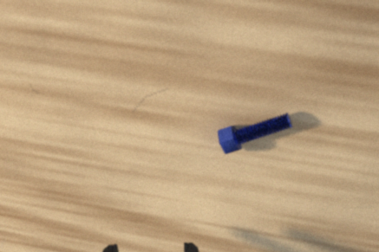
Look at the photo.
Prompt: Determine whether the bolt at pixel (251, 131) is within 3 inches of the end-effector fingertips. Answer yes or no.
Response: yes

